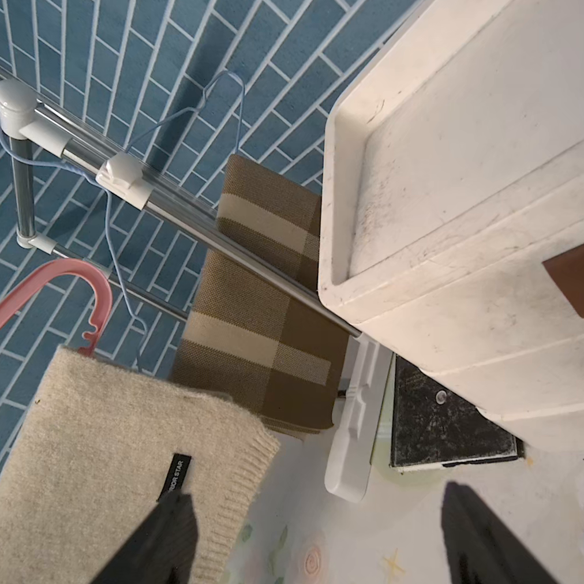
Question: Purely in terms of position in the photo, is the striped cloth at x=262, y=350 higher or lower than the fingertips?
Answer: higher

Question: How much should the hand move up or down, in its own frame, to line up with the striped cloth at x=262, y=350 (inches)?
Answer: down: 7.5 in

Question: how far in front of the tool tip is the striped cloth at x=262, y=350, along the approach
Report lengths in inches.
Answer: 12.6 in

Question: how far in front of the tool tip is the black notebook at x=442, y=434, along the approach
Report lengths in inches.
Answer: 9.5 in

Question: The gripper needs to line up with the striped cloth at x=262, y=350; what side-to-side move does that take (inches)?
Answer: left: 2.3 in

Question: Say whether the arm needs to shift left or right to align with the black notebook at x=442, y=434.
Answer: right

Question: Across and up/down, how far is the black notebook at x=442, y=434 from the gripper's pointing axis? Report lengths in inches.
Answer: right: 5.5 in, then down: 9.2 in

